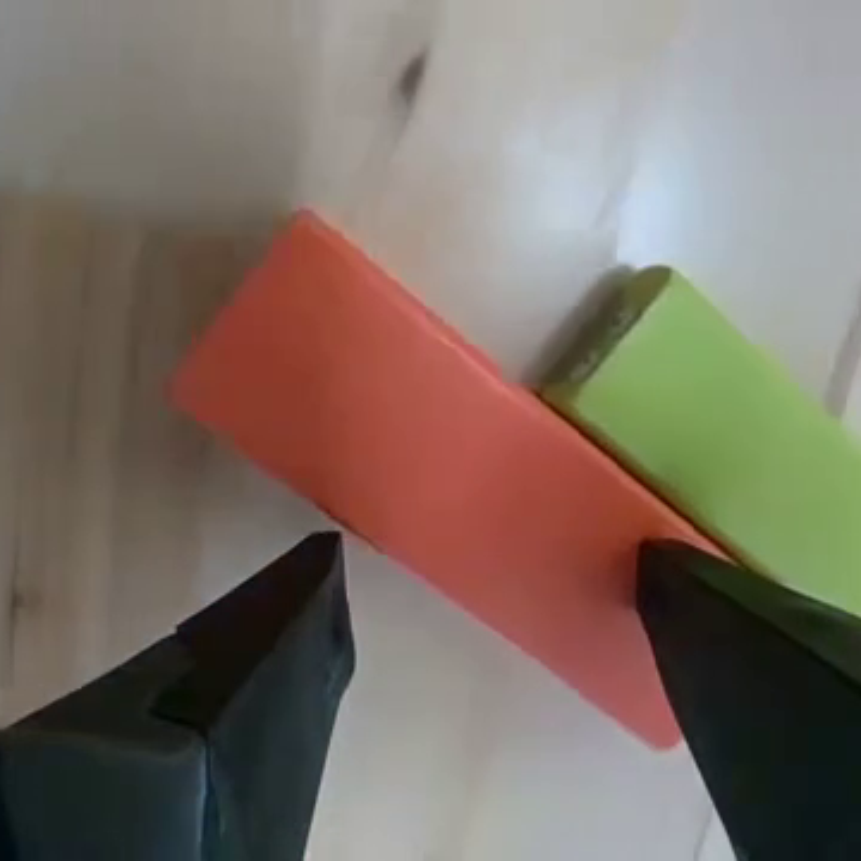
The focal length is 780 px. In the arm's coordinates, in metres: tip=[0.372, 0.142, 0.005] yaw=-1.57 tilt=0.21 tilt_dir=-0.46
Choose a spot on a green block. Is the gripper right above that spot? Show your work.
Green block: pixel (678, 395)
Going straight down, the gripper lands at: (514, 567)
Gap right in the image: about 0.021 m
Gap up in the image: about 0.024 m
Image right, in the arm's axes = (cos(yaw), sin(yaw)) = (cos(-1.57), sin(-1.57)) = (0.001, -1.000)
Image up, in the arm's axes = (-sin(yaw), cos(yaw)) = (1.000, 0.001)
Move = gap right * image right + gap up * image up = 0.021 * (0.001, -1.000) + 0.024 * (1.000, 0.001) = (0.024, -0.021) m
Target = tip + move = (0.372, 0.142) + (0.024, -0.021) = (0.396, 0.121) m
Length of the move = sqrt(0.024^2 + (-0.021)^2) = 0.032 m
Lined up (within 0.02 m)? 0.032 >= 0.02, so no
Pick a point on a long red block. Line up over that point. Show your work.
Long red block: pixel (343, 386)
Going straight down, the gripper lands at: (514, 567)
Gap right in the image: about -0.023 m
Gap up in the image: about 0.026 m
Image right, in the arm's axes = (cos(yaw), sin(yaw)) = (cos(-1.57), sin(-1.57)) = (0.001, -1.000)
Image up, in the arm's axes = (-sin(yaw), cos(yaw)) = (1.000, 0.001)
Move = gap right * image right + gap up * image up = -0.023 * (0.001, -1.000) + 0.026 * (1.000, 0.001) = (0.026, 0.023) m
Target = tip + move = (0.372, 0.142) + (0.026, 0.023) = (0.398, 0.165) m
Length of the move = sqrt(0.026^2 + 0.023^2) = 0.035 m
Lined up to begin with (within 0.02 m)? 0.035 >= 0.02, so no
